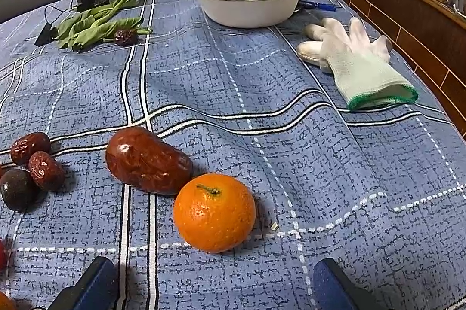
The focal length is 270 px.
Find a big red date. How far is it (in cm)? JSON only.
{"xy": [147, 161], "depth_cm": 12.3}
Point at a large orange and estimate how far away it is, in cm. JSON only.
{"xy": [214, 212], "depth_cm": 10.2}
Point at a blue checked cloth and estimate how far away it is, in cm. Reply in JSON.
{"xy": [259, 130], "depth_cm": 16.4}
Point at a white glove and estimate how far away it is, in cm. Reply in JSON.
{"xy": [358, 62], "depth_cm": 18.0}
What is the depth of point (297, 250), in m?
0.12
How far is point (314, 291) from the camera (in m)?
0.10
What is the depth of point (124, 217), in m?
0.13
